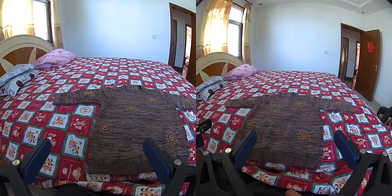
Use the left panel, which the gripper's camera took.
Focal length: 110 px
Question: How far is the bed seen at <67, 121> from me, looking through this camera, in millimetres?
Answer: It's 431 millimetres away.

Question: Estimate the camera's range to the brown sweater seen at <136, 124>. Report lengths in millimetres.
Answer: Maybe 400 millimetres.

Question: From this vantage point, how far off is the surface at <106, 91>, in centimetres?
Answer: 63.2 centimetres.

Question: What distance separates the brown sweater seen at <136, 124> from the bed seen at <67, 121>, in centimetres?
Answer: Best guess: 27.4 centimetres.

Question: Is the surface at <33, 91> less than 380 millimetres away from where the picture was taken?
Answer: No.

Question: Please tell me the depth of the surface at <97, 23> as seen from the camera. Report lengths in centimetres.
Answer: 206.7 centimetres from the camera.

